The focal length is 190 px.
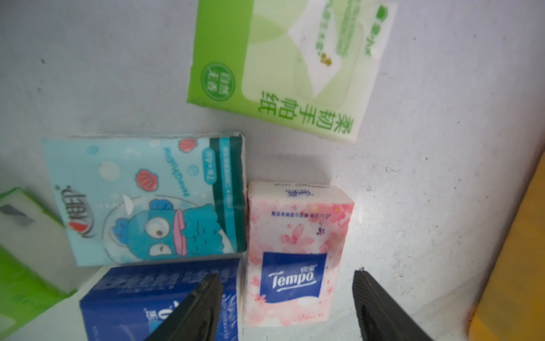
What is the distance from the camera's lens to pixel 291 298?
102mm

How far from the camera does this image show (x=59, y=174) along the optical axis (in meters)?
0.072

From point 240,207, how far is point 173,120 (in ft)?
0.169

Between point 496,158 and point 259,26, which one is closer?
point 259,26

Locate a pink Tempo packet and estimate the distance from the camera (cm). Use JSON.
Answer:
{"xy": [297, 253], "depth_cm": 9.4}

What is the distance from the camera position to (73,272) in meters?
0.094

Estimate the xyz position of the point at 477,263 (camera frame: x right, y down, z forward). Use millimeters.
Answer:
(163, 72, 156)

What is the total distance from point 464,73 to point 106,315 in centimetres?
21.6

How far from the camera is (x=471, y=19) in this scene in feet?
0.327

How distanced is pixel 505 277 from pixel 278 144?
0.669 ft

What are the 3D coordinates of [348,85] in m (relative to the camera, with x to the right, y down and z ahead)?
(0.027, -0.031, 0.074)

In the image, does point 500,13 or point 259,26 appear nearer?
point 259,26

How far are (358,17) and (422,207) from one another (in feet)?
0.395

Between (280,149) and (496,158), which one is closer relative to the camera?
(280,149)

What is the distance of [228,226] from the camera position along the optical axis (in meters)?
0.086

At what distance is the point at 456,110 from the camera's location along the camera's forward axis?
0.114 m

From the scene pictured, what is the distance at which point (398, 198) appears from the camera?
12.6 centimetres

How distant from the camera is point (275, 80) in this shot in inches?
2.72
